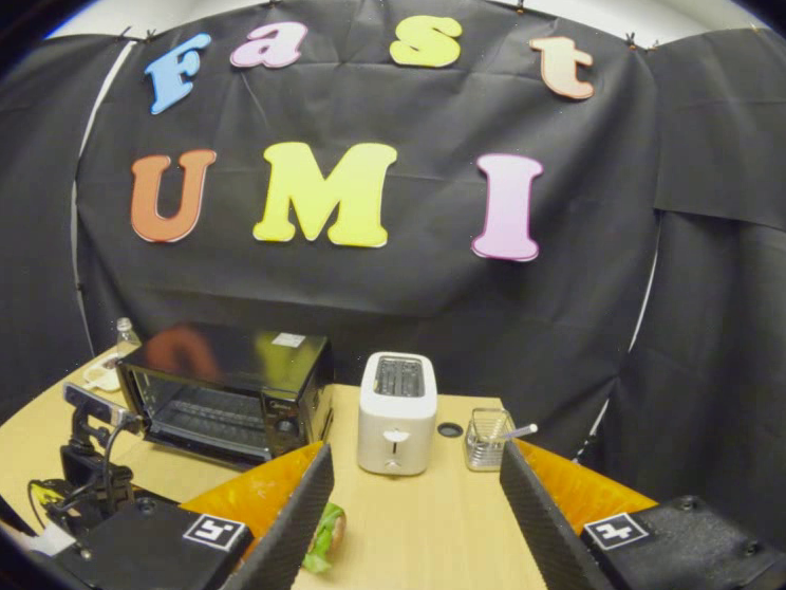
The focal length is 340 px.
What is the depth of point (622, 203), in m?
0.715
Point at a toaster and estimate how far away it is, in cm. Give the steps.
Pixel: (392, 408)
Edges: (358, 412), (436, 416)
Size in the image = sqrt((436 - 358)^2 + (416 - 412)^2) = 78 px
Physical size: about 11.2 cm
Depth = focal length * physical size / size in the image = 340 * 11.2 / 78 = 48.8 cm
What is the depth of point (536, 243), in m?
0.757
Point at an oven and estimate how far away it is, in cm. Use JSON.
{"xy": [222, 388], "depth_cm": 40.3}
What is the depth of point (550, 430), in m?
0.893
